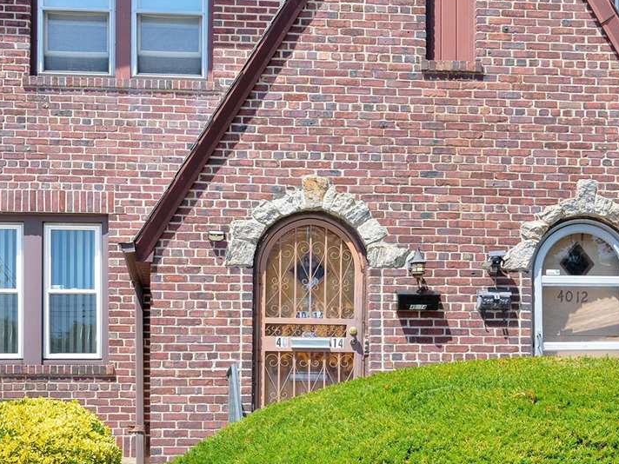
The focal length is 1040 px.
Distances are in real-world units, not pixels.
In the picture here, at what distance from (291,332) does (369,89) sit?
2642 millimetres

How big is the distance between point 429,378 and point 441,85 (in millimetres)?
5101

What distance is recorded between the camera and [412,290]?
10616 mm

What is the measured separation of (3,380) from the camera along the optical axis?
37.6 ft

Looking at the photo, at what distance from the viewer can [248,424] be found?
666 cm

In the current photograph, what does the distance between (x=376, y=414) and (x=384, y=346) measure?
4.48m

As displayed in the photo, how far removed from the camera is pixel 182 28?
12.3 metres

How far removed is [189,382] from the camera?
10.4 meters

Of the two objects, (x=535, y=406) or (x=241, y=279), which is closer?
(x=535, y=406)

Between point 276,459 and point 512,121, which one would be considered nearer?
point 276,459

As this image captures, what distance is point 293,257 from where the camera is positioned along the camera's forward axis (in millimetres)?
10773

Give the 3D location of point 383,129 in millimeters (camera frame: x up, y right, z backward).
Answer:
(1057, 761, -10869)

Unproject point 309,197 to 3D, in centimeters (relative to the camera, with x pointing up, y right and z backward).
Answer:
(35, 0, -1064)

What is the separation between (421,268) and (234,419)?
2411 millimetres

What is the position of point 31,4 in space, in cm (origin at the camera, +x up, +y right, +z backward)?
(264, -322, -1192)

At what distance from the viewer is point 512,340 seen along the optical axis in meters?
10.7

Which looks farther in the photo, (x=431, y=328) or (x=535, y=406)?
(x=431, y=328)

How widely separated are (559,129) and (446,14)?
68.0 inches

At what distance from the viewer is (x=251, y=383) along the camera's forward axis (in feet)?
34.4

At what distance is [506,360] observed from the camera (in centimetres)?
704

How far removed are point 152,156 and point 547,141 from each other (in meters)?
4.37
